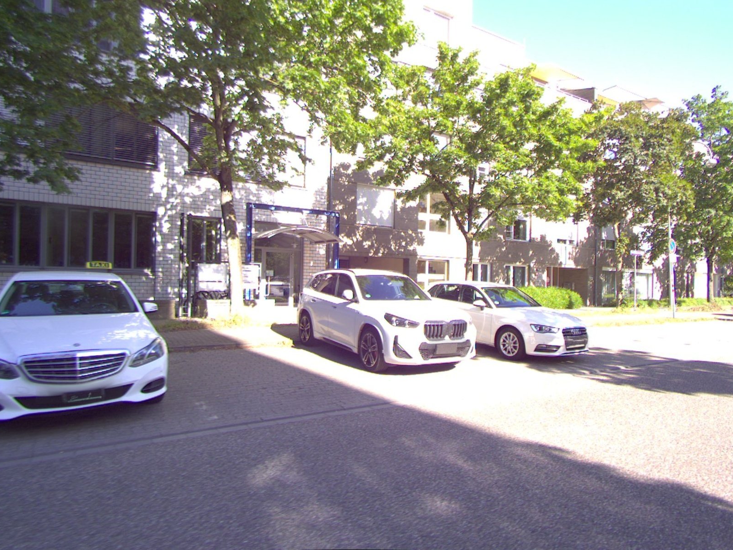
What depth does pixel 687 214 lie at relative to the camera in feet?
79.1

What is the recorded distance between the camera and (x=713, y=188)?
74.1 ft

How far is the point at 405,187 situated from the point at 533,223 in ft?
40.0

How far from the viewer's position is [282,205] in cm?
1649

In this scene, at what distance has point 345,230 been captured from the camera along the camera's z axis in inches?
768

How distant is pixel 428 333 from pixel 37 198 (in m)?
13.6

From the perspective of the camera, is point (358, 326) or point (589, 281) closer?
point (358, 326)

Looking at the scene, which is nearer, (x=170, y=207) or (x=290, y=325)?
(x=290, y=325)

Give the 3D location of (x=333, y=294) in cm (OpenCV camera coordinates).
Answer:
(-63, 37, 857)

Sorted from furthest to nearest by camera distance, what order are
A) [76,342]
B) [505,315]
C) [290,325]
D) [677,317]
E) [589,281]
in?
[589,281], [677,317], [290,325], [505,315], [76,342]

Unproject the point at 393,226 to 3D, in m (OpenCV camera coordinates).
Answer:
(1.24, -2.16, 20.85)

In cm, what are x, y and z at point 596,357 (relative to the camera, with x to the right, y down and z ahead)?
(454, 157, 901)

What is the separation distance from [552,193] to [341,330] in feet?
26.8

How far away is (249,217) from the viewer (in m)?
17.3

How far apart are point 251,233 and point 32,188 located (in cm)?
674

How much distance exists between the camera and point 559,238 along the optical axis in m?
29.6

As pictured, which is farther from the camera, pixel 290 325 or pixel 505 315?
pixel 290 325

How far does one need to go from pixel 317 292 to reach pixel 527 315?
4.11m

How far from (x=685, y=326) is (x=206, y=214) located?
677 inches

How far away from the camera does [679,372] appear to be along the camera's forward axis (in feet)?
24.9

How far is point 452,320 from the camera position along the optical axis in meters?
7.14

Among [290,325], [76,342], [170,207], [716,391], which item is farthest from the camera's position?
[170,207]

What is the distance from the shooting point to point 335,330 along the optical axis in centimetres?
821
